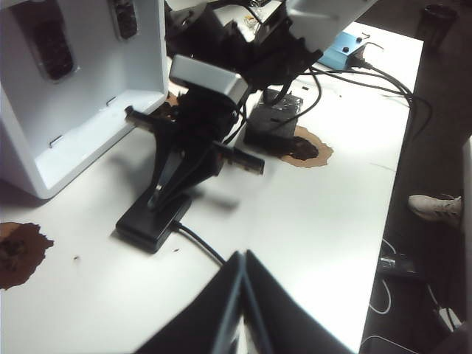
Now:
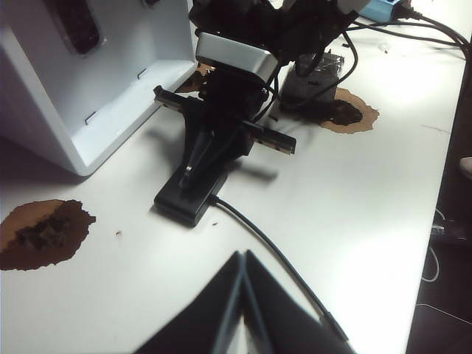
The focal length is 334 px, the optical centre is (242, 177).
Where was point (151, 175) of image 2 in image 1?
[113, 202]
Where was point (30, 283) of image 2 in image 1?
out of view
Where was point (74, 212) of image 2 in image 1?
[31, 235]
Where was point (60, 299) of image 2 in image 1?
[11, 324]
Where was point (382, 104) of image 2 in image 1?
[336, 142]
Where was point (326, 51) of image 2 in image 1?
[288, 92]
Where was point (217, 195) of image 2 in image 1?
[180, 221]
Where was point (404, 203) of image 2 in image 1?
[354, 234]
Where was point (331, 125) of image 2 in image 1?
[290, 159]
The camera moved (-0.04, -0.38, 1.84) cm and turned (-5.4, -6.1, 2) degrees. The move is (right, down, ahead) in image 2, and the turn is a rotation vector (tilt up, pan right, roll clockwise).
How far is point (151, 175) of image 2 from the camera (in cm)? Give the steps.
In image 1: (113, 202)
Lens distortion: small
Without the rotation = (113, 202) rotated by (5.4, 6.1, -2) degrees = (153, 174)
Disparity in x = 153 - 151 = 2 px, too small to triangulate
Depth: about 39.3 cm
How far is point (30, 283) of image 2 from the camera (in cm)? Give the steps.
In image 1: out of view, so can't triangulate
Depth: about 33.2 cm
